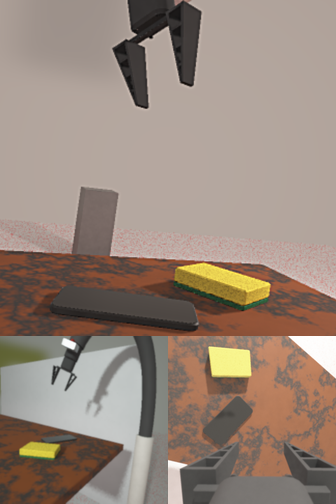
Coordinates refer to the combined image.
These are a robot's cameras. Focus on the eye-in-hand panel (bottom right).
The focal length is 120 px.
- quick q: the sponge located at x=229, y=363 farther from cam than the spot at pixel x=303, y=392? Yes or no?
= no
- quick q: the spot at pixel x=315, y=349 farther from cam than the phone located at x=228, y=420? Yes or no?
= yes
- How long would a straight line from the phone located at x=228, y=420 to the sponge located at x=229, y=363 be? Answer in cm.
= 16.5
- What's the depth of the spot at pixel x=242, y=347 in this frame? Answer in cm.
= 35.5
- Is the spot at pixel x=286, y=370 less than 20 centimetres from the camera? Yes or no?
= no
